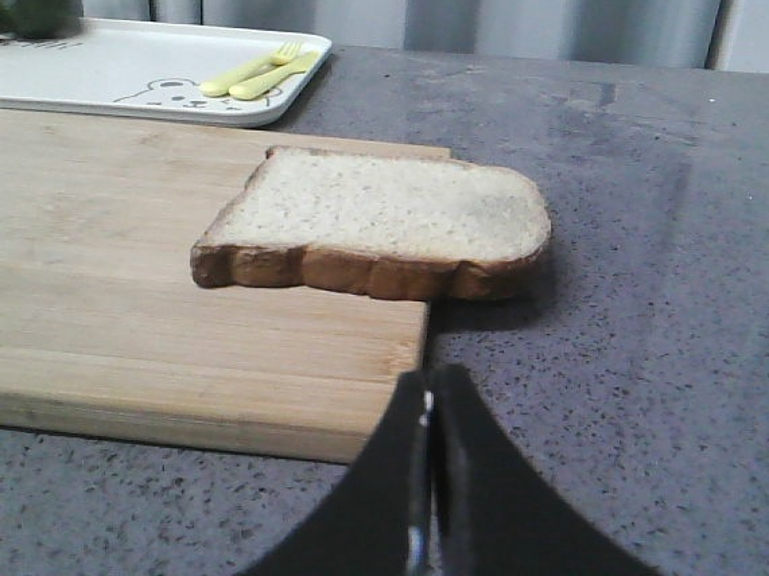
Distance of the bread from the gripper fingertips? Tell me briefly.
Something like 16.4 cm.
